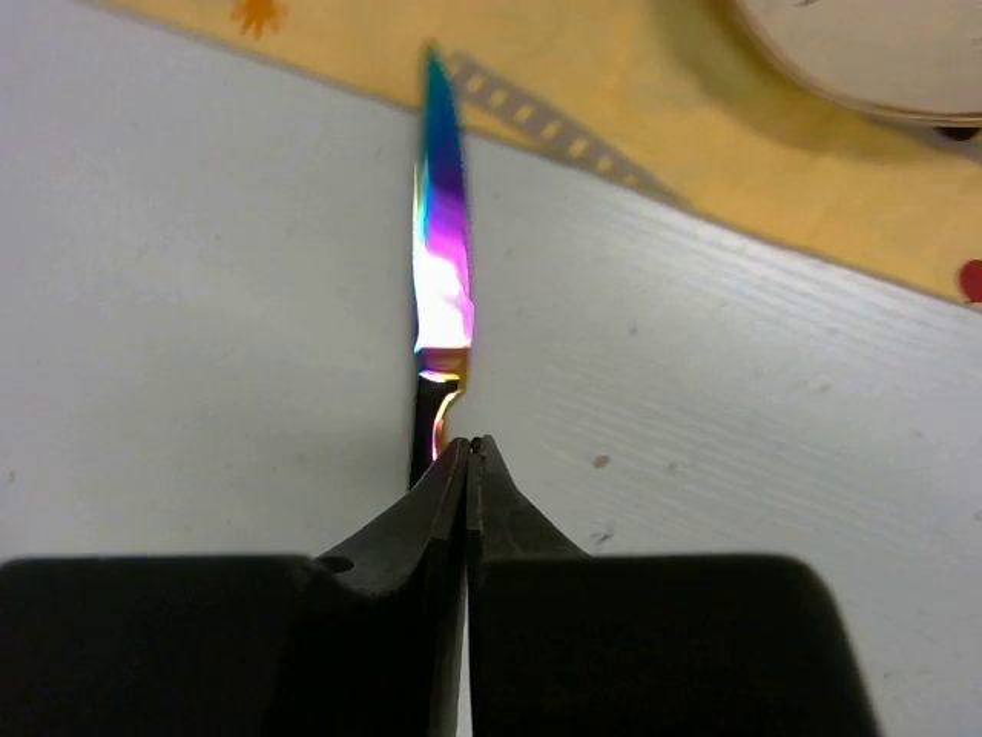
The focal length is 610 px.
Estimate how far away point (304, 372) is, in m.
0.215
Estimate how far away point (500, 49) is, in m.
0.203
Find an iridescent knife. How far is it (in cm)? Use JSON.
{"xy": [441, 272], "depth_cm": 20.9}
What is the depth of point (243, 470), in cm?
21.9
